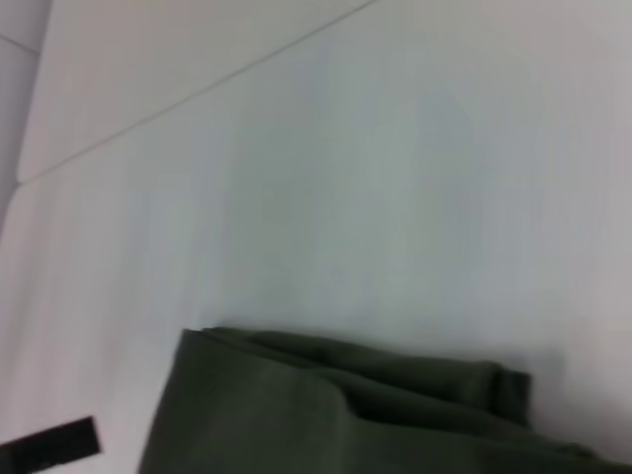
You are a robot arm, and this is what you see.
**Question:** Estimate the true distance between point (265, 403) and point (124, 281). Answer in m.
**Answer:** 0.238

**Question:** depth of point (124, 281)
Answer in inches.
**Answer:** 19.4

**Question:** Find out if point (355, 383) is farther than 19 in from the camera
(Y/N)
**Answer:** N

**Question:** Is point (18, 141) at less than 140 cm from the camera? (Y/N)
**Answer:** Y

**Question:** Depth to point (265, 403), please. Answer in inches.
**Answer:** 11.9

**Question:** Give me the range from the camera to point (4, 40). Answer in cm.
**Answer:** 79.6

